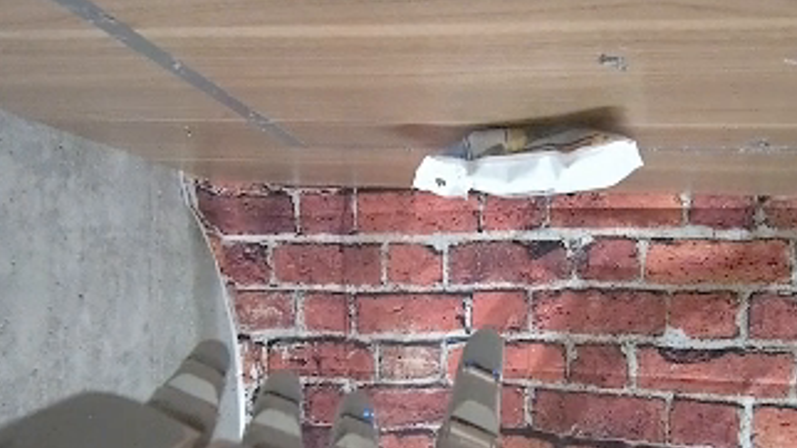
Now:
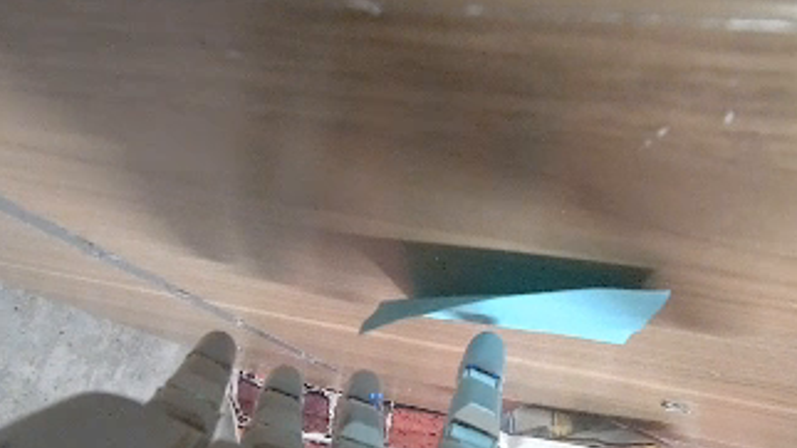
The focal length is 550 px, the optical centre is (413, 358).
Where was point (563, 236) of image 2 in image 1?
out of view
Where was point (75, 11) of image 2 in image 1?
out of view
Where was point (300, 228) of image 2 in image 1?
out of view
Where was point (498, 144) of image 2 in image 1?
out of view
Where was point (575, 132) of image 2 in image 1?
out of view
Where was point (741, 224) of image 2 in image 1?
out of view
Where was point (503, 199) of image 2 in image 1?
out of view
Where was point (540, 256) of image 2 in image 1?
out of view
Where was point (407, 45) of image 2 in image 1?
out of view
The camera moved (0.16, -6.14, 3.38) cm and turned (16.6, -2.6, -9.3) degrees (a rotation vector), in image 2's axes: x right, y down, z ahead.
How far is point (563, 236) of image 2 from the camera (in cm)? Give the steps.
Same point in image 1: out of view, so can't triangulate
Estimated depth ~ 11.6 cm
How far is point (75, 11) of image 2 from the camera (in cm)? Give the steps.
Same point in image 1: out of view, so can't triangulate
Estimated depth ~ 7.9 cm
